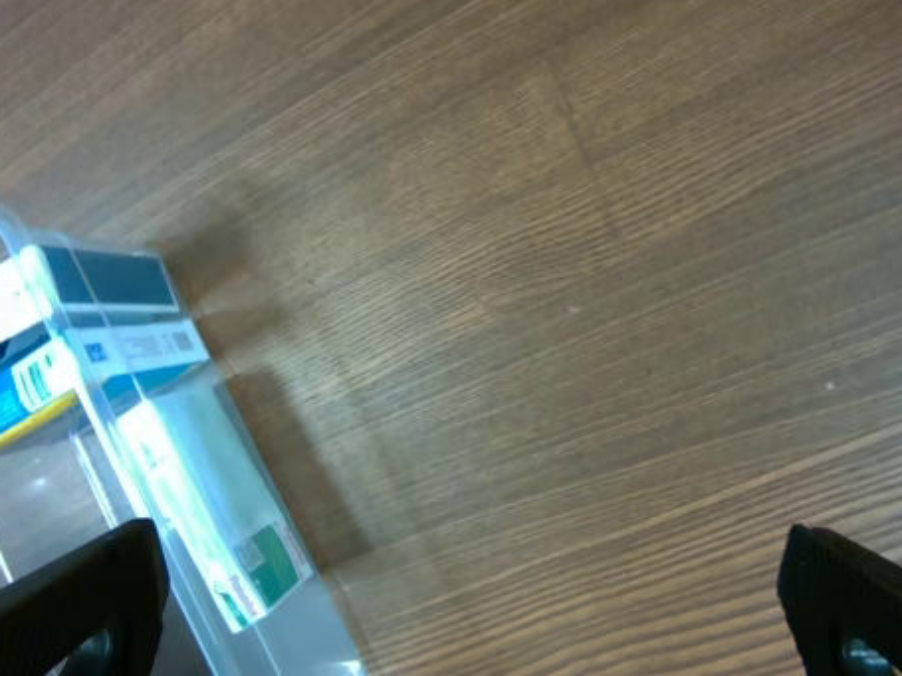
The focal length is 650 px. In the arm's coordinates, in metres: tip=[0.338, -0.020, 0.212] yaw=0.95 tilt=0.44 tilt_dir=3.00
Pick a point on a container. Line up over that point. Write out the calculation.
Container: pixel (145, 454)
Spot straight below the gripper: (589, 370)
Gap right in the picture ≈ -0.204 m
Gap up in the picture ≈ -0.040 m
Picture right, in the arm's axes = (cos(yaw), sin(yaw)) = (cos(0.95), sin(0.95)) = (0.582, 0.813)
Picture up, in the arm's axes = (-sin(yaw), cos(yaw)) = (-0.813, 0.582)
Move = gap right × picture right + gap up × picture up = -0.204 × (0.582, 0.813) + (-0.040) × (-0.813, 0.582) = (-0.086, -0.189) m
Goal = tip + move = (0.338, -0.020) + (-0.086, -0.189) = (0.252, -0.209) m
Length of the move = √((-0.086)² + (-0.189)²) = 0.208 m
Lined up already (within 0.02 m)? 0.208 ≥ 0.02, so no
